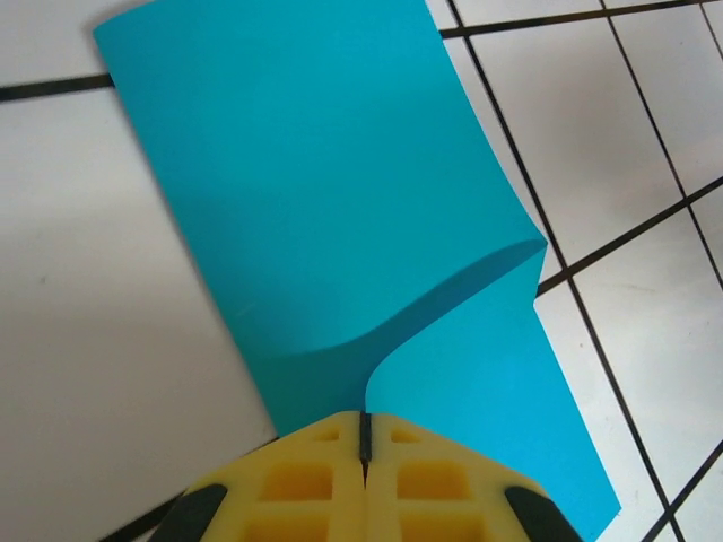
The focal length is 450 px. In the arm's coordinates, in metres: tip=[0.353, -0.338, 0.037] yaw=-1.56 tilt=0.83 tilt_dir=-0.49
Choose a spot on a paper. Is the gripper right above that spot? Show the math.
Paper: at (363, 239)
Spot straight below the gripper: (320, 426)
Gap right in the picture: about 0.011 m
Gap up in the picture: about 0.052 m
Picture right, in the arm's axes = (cos(yaw), sin(yaw)) = (cos(-1.56), sin(-1.56)) = (0.011, -1.000)
Picture up, in the arm's axes = (-sin(yaw), cos(yaw)) = (1.000, 0.011)
Move = gap right * picture right + gap up * picture up = 0.011 * (0.011, -1.000) + 0.052 * (1.000, 0.011) = (0.052, -0.010) m
New position = tip + move = (0.353, -0.338) + (0.052, -0.010) = (0.405, -0.348) m
Distance to move = sqrt(0.052^2 + (-0.010)^2) = 0.053 m
Lined up (within 0.02 m)? 0.053 >= 0.02, so no
